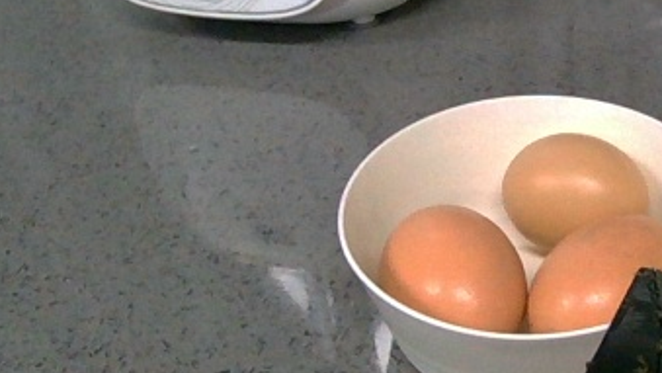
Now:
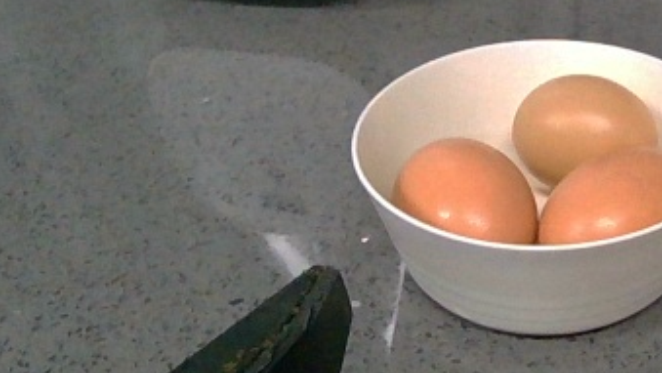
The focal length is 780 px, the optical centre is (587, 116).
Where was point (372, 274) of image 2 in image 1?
[360, 339]
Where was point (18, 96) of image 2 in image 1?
[2, 143]
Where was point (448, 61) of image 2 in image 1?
[436, 119]
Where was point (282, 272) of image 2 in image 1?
[269, 339]
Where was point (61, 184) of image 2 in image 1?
[45, 242]
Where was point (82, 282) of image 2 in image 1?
[66, 352]
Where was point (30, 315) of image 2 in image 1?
out of view
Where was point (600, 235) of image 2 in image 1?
[590, 315]
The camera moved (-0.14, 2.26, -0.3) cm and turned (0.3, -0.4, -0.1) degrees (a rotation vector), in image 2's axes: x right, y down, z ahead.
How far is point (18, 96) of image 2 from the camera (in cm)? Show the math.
In image 1: (2, 143)
Lens distortion: too large to triangulate
Depth by eye ≈ 35.1 cm
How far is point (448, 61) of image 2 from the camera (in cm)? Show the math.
In image 1: (436, 119)
Lens distortion: small
Without the rotation = (436, 119) rotated by (-0.3, 0.4, 0.1) degrees = (442, 123)
Shift in y = 123 - 61 = 62 px
Pixels from centre = 123 - 116 = 7 px
Depth = (focal length × move down - pixels from centre × move ahead) / shift = (780 × 2.26 - 7 × (-0.3)) / 62 = (1762.8 - (-2.1)) / 62 = 1764.9 / 62 = 28.5 cm
